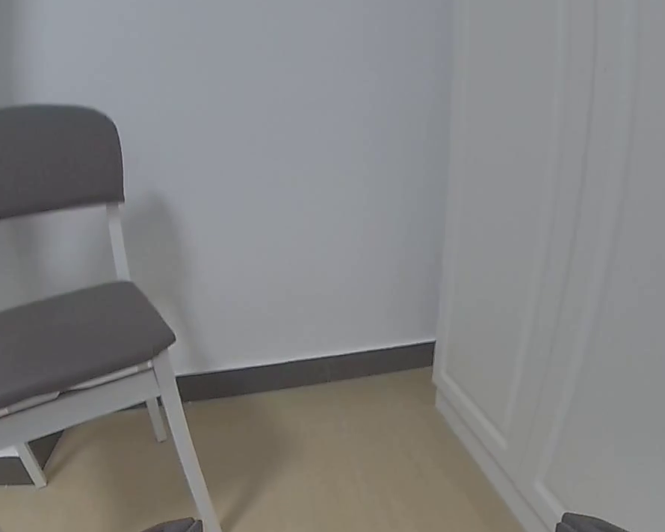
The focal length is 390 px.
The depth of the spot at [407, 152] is 1.007 m.
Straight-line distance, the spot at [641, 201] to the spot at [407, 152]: 0.695 m.
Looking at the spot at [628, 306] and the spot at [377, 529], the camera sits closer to the spot at [628, 306].
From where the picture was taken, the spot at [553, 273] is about 0.519 m away.
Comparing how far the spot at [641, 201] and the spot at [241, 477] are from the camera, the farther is the spot at [241, 477].
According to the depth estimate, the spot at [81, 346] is 0.464 m from the camera.
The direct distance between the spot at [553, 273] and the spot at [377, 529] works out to 0.562 m.
